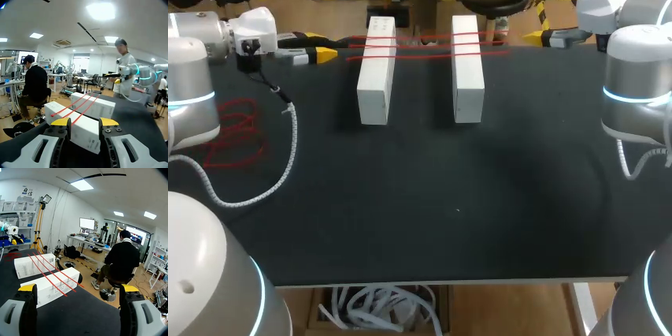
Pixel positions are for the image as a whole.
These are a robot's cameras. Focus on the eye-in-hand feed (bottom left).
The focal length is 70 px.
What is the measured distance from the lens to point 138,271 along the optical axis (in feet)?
8.754

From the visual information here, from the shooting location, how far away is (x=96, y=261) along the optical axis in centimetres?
256.6

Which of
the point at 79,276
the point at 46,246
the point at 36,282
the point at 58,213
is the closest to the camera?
the point at 36,282

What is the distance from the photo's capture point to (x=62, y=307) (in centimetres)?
24.8

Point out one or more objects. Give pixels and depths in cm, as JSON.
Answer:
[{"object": "boxes", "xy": [52, 289], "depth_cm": 24.0}]

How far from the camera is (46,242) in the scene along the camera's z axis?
2517 mm

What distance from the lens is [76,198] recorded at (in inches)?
113.13

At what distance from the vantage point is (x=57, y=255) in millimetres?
2464

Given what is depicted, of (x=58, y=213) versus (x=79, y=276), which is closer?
(x=79, y=276)

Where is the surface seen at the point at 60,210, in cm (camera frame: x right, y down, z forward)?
(-91.8, -165.6, 248.5)

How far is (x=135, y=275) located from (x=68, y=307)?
2.970m

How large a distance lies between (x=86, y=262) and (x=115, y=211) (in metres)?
3.473

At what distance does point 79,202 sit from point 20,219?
293.9 cm

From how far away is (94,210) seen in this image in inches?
166.68

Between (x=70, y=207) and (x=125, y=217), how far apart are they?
355.7 cm

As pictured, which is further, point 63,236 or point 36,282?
point 63,236

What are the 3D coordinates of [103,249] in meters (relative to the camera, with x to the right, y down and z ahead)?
(0.493, -0.066, 1.796)

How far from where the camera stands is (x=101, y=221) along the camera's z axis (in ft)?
17.727
